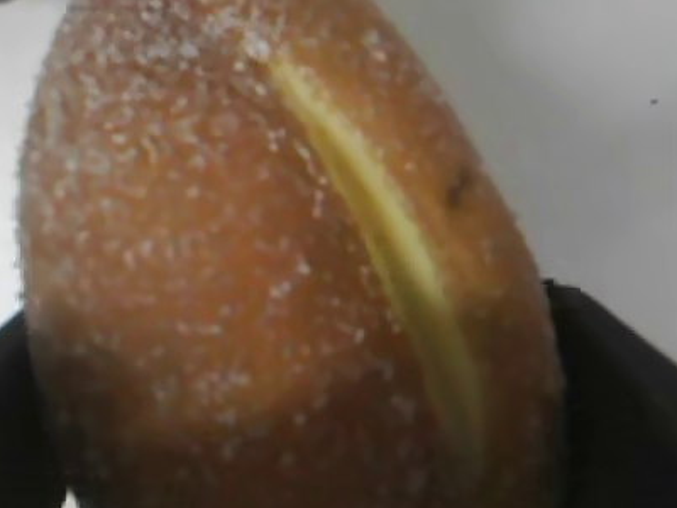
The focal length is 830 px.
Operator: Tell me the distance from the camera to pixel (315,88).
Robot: 0.086 metres
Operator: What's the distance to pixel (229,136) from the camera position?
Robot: 0.086 metres
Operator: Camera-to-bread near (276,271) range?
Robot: 0.085 metres
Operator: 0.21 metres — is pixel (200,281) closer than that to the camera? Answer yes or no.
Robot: yes
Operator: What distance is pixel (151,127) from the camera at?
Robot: 0.089 metres
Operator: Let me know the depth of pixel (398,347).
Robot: 0.087 metres
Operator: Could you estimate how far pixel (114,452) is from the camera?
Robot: 0.095 metres
